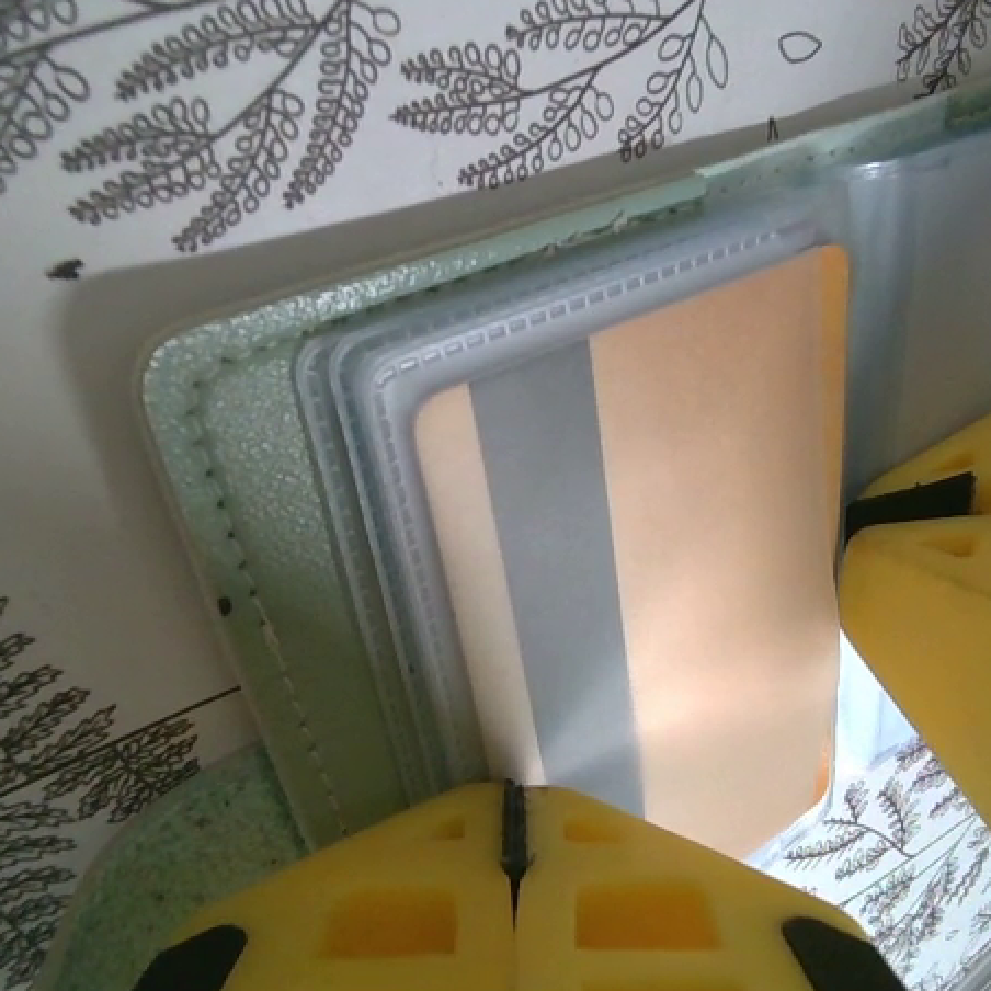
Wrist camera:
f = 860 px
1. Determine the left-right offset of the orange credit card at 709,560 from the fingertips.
2.2 cm to the right
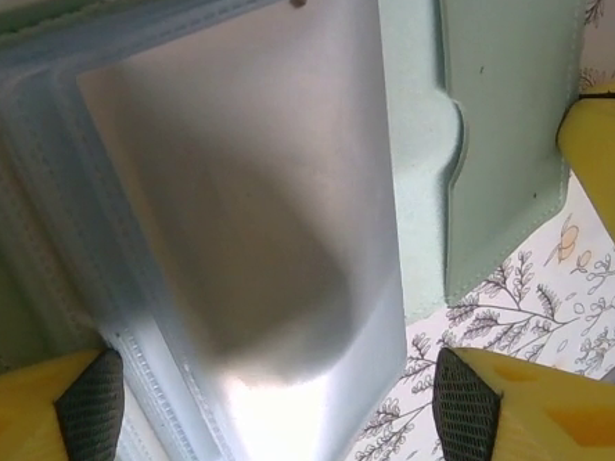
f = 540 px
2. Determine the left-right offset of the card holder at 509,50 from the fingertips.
5.5 cm to the right
